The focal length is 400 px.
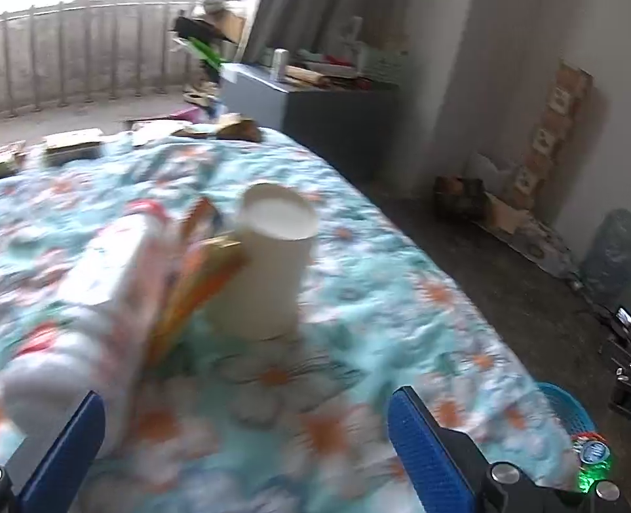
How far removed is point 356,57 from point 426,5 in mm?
399

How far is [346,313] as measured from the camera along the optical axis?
30.0 cm

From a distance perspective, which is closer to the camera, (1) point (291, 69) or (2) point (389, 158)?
(1) point (291, 69)

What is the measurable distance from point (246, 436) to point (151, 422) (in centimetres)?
5.3

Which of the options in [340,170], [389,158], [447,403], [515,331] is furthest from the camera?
[389,158]

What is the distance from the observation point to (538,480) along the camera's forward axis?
0.218 metres

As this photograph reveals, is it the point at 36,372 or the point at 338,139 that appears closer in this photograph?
the point at 36,372

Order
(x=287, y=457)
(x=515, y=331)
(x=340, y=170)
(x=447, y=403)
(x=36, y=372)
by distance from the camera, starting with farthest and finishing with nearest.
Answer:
(x=340, y=170), (x=515, y=331), (x=447, y=403), (x=287, y=457), (x=36, y=372)

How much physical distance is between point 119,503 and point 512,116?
2096mm

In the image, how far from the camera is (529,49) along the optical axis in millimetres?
1565

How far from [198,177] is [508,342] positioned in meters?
1.047

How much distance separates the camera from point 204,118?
6.061ft

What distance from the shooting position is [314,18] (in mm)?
1359

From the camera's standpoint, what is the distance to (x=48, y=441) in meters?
0.070

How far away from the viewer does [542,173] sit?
154.4 centimetres

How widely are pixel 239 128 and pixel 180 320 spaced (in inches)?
14.93

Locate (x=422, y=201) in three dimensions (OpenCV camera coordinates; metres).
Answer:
(0.459, -0.235, 1.661)

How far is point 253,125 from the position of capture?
53.8cm

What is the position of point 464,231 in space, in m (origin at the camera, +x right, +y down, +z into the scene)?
(0.608, -0.107, 1.554)

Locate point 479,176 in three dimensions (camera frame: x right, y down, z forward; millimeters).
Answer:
(760, -370, 1717)

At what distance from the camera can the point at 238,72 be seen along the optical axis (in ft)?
4.032

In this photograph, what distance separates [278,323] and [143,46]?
7.468ft

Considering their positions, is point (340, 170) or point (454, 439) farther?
point (340, 170)
